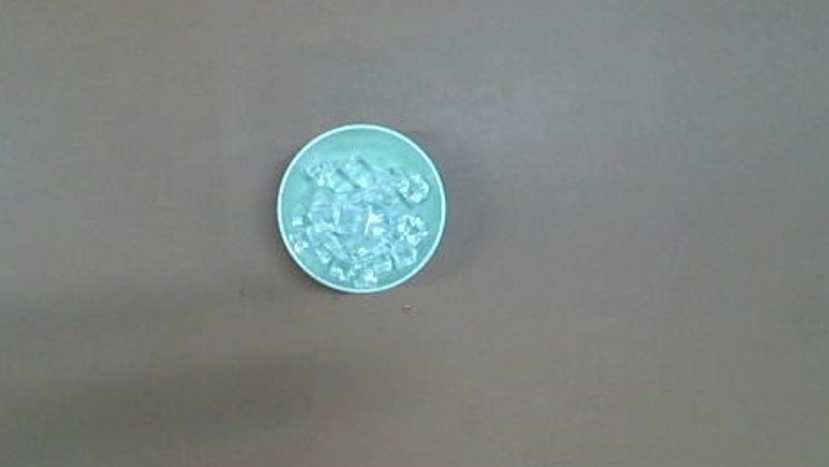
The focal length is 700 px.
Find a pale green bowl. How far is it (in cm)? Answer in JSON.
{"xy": [388, 149], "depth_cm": 57.4}
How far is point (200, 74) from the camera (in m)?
0.595
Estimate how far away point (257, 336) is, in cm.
61.2
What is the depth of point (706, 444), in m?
0.630
